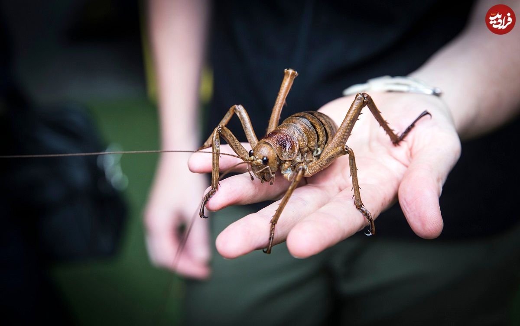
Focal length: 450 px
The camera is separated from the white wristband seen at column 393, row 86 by 29.7 cm.
